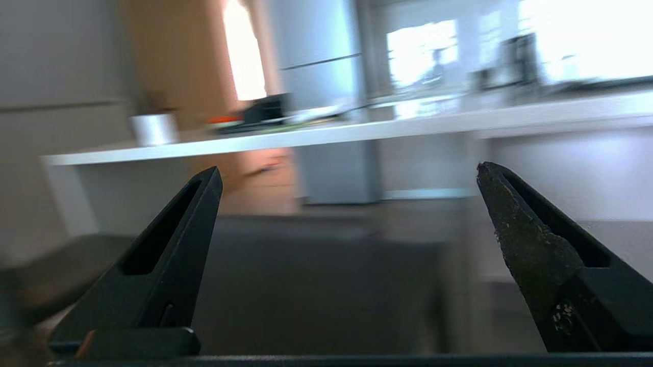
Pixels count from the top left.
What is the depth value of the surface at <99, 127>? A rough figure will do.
The depth is 2.41 meters.
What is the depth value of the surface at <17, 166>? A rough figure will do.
The depth is 1.94 meters.
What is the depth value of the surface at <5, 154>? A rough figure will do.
The depth is 1.89 meters.
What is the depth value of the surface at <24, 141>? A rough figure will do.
The depth is 1.97 meters.
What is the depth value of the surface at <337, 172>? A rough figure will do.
The depth is 2.61 meters.
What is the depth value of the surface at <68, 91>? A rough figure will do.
The depth is 2.22 meters.
